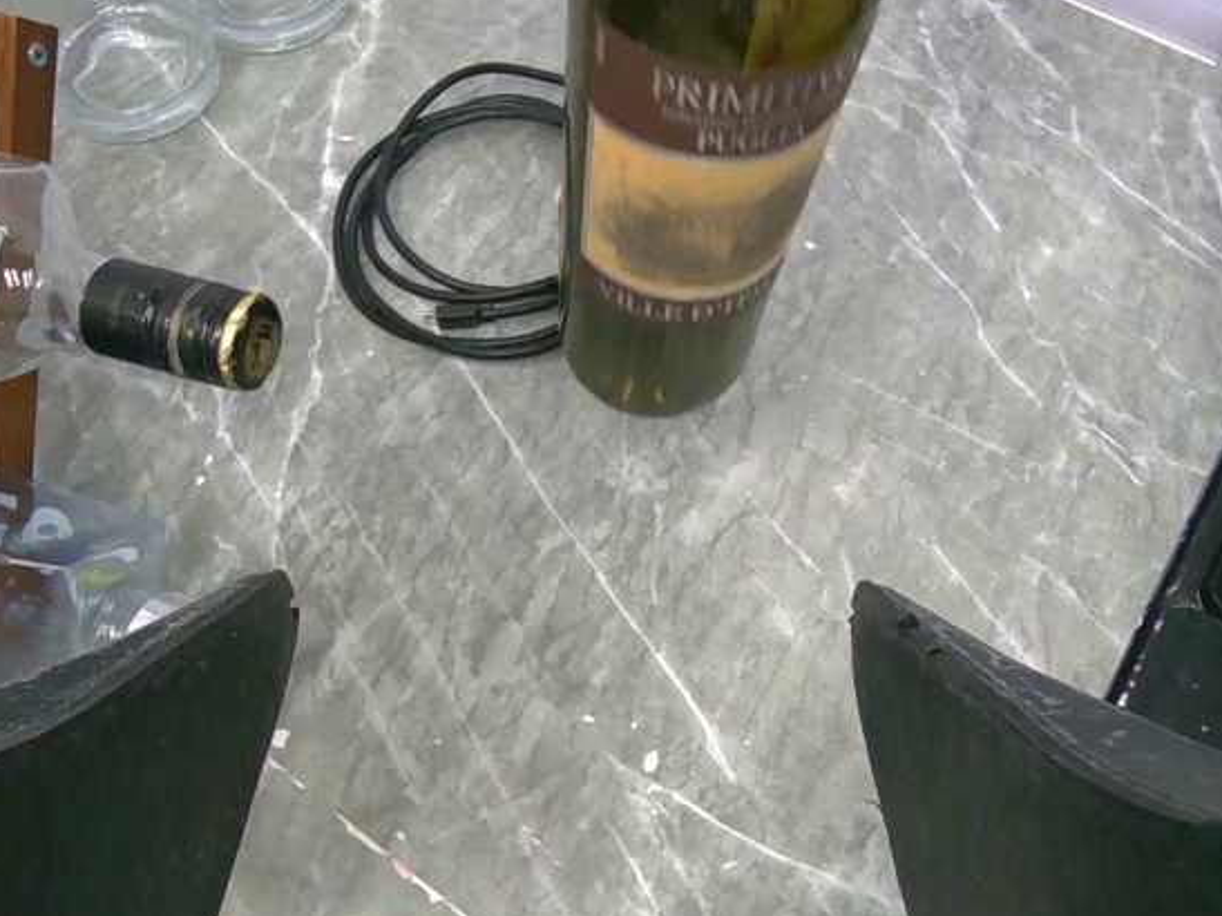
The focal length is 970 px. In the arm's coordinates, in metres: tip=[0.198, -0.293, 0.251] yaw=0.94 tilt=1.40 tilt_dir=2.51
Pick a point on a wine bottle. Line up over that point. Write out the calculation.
Wine bottle: at (704, 173)
Spot straight below the gripper: (576, 852)
Offset right in the picture ≈ 0.028 m
Offset up in the picture ≈ 0.131 m
Picture right, in the arm's axes = (cos(yaw), sin(yaw)) = (cos(0.94), sin(0.94)) = (0.590, 0.808)
Picture up, in the arm's axes = (-sin(yaw), cos(yaw)) = (-0.808, 0.590)
Move = offset right * picture right + offset up * picture up = 0.028 * (0.590, 0.808) + 0.131 * (-0.808, 0.590) = (-0.089, 0.100) m
Goal = tip + move = (0.198, -0.293) + (-0.089, 0.100) = (0.109, -0.193) m
Distance to move = sqrt((-0.089)^2 + 0.100^2) = 0.134 m
Already lined up (within 0.02 m)? 0.134 >= 0.02, so no
